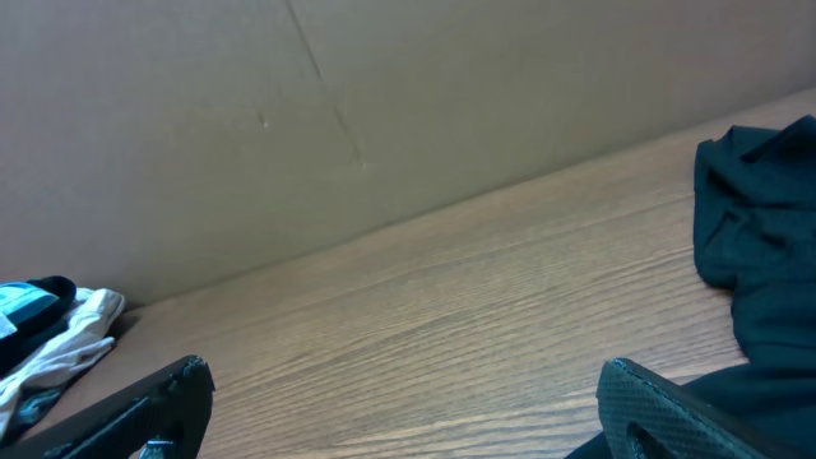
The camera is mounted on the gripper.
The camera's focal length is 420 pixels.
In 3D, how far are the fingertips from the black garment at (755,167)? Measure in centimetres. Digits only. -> 43.3
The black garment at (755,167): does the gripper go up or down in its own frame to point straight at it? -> down
